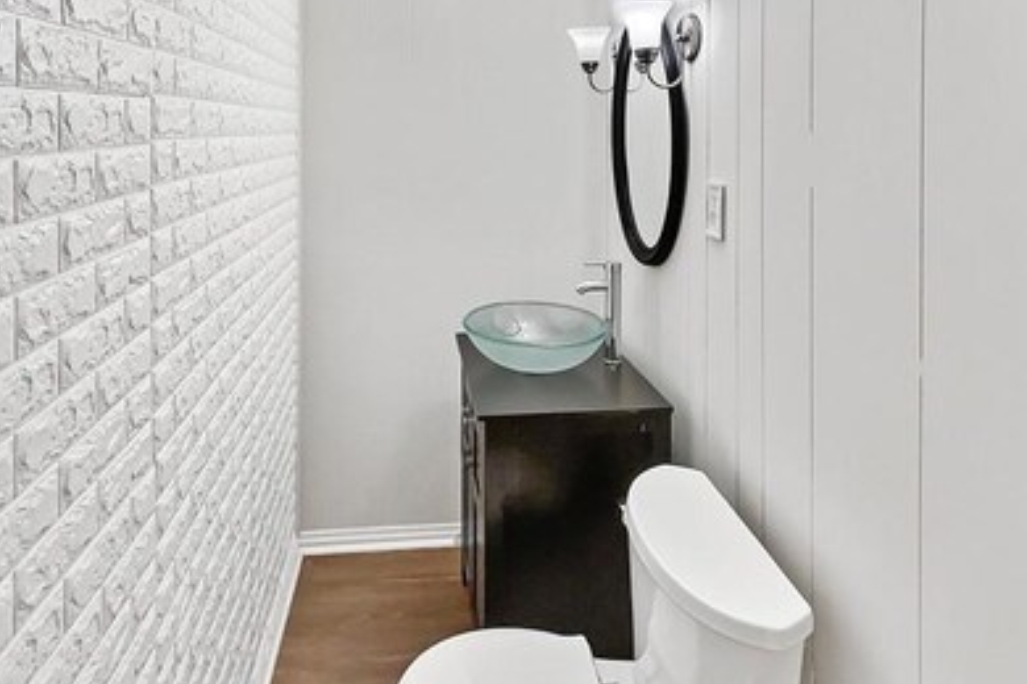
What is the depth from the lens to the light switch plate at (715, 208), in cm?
224.7
